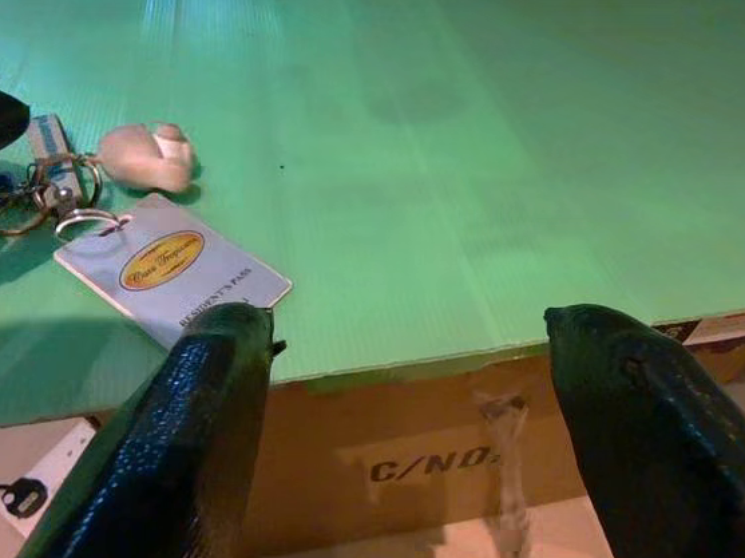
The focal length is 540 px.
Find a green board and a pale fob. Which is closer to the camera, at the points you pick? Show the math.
Green board: at (462, 142), depth ≈ 26.9 cm
Pale fob: at (145, 159), depth ≈ 22.0 cm
Comparison: 22.0 < 26.9
Closer: pale fob
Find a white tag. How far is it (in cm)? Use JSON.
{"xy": [165, 266], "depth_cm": 20.3}
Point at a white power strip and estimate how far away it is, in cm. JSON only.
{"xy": [46, 466], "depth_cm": 67.2}
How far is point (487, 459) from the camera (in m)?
0.49
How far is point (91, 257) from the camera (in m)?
0.20
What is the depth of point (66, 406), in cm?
16.8
